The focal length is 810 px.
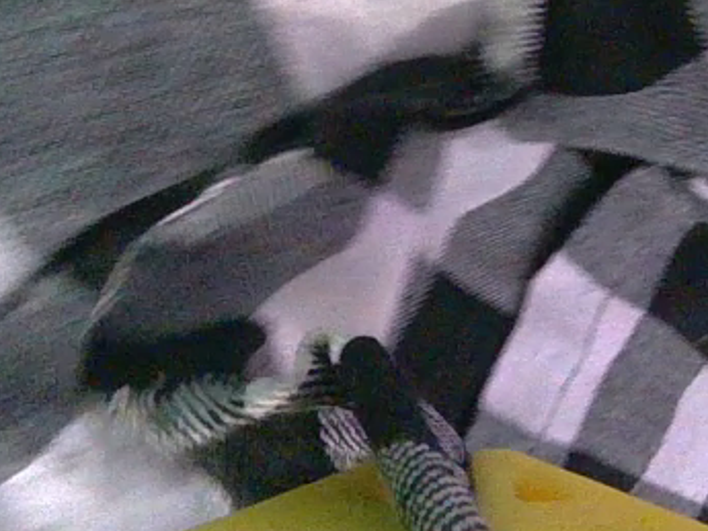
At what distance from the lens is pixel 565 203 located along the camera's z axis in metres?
0.172

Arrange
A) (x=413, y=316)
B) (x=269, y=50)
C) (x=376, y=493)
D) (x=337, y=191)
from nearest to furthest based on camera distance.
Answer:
1. (x=376, y=493)
2. (x=269, y=50)
3. (x=337, y=191)
4. (x=413, y=316)

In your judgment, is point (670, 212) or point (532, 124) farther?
point (670, 212)

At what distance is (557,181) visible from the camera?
0.555 feet

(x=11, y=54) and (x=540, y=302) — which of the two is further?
(x=540, y=302)

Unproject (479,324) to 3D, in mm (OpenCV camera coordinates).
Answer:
(27, 13, 173)

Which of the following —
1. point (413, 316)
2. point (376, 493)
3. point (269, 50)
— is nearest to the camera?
point (376, 493)

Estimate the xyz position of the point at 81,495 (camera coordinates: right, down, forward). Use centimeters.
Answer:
(-4.2, 3.6, 13.5)

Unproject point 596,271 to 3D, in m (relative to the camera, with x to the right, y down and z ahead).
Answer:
(0.056, 0.002, 0.182)

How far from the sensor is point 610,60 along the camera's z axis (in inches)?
4.48

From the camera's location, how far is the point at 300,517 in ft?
0.249

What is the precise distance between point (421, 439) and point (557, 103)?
0.069 metres

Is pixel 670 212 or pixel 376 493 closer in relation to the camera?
pixel 376 493

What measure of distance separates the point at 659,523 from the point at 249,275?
2.87 inches

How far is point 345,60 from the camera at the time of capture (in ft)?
0.342

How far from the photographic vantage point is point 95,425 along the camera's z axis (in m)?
0.131

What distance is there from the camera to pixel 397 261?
155 millimetres

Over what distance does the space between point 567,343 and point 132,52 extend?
125 mm

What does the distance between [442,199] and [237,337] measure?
50 mm

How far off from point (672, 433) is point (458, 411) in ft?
0.277

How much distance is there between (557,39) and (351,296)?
0.203ft

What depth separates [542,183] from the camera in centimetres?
16.8

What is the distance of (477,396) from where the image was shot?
17.6 centimetres
